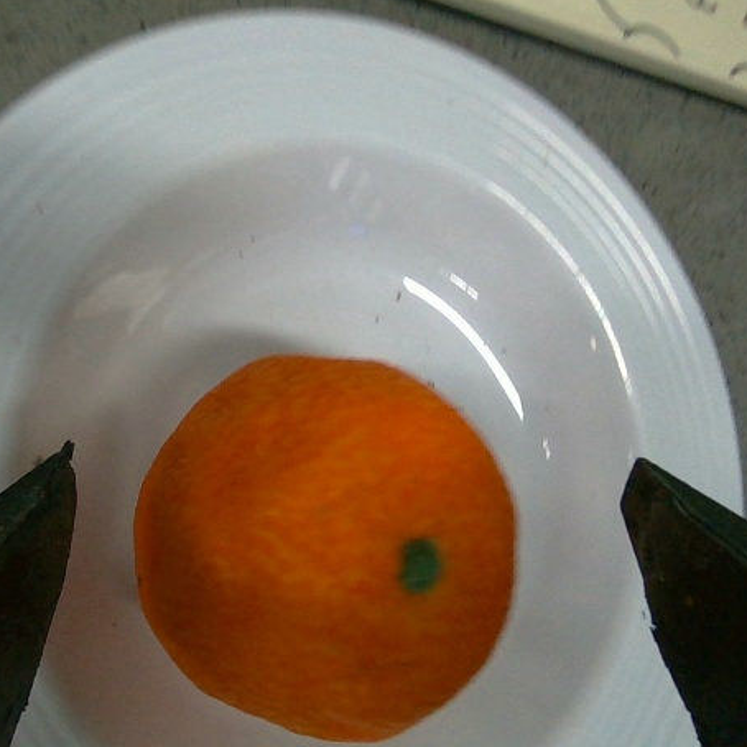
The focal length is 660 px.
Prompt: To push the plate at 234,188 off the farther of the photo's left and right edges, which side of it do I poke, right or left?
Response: Left

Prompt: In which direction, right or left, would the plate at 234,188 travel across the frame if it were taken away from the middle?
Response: Left

